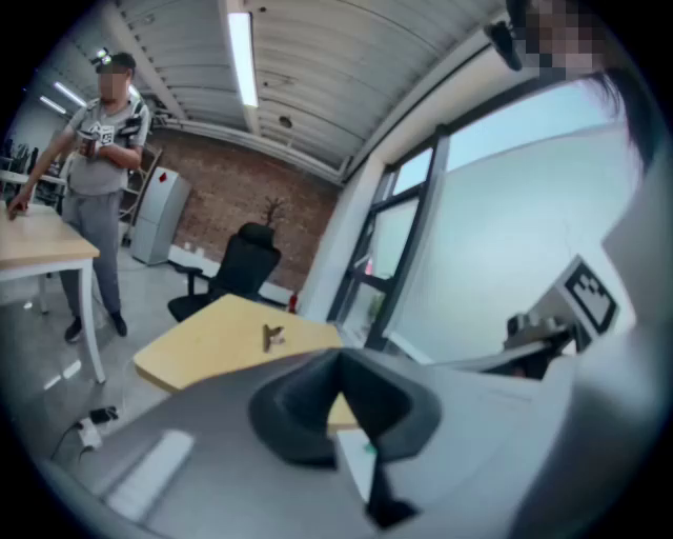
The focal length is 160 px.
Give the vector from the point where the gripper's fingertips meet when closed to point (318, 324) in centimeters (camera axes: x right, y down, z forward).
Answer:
(-12.3, 24.4, 73.4)

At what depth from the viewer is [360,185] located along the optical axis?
1851 millimetres

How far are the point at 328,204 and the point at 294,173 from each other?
2.899 ft

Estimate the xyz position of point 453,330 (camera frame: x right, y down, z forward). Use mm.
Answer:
(587, 303, 683)

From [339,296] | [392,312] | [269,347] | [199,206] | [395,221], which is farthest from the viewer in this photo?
[199,206]

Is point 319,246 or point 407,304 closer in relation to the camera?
point 407,304

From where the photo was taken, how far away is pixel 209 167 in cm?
215.0

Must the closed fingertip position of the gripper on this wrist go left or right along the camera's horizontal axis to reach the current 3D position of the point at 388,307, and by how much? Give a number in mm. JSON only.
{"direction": "right", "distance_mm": 316}

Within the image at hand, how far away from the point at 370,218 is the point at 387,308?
1.253 meters

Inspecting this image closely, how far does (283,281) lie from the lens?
284.3 cm

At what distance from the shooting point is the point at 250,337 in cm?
48.6

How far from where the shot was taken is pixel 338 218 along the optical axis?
2.227 m

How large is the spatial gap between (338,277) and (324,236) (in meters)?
1.136

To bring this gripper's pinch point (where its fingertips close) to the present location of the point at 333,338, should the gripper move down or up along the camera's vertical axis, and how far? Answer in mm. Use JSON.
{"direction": "down", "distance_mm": 282}

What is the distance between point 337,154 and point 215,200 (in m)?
2.345

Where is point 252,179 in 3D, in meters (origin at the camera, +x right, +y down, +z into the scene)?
(-1.566, -1.665, 2.453)

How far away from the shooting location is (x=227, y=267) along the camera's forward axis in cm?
120.2

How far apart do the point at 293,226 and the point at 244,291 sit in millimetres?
1850

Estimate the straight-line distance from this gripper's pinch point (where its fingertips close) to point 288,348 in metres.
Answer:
0.496

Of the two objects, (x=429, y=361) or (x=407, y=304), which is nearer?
(x=429, y=361)

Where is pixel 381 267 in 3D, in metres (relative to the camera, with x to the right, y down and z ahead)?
(0.432, -0.030, 1.595)

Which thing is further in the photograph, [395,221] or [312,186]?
[312,186]

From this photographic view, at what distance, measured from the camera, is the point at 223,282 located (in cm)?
116.9

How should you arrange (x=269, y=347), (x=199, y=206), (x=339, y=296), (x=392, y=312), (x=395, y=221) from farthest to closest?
1. (x=199, y=206)
2. (x=339, y=296)
3. (x=395, y=221)
4. (x=392, y=312)
5. (x=269, y=347)

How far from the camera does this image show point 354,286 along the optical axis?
6.369 ft

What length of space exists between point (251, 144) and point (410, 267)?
321.8cm

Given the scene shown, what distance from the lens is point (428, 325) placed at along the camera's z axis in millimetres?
828
